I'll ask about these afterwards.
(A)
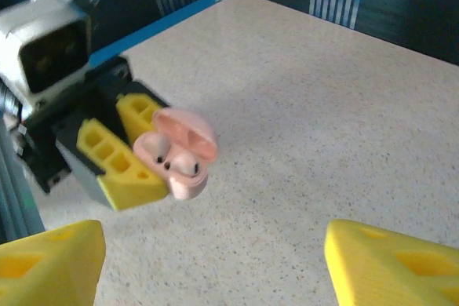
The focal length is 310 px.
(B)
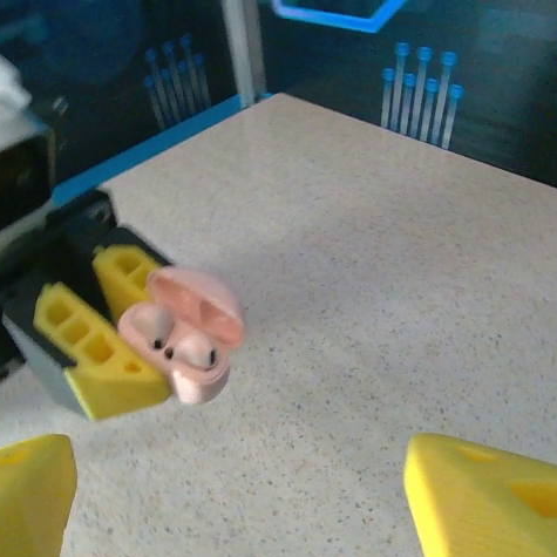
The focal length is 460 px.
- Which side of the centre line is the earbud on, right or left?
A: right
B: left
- B
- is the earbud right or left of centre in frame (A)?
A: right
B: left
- B
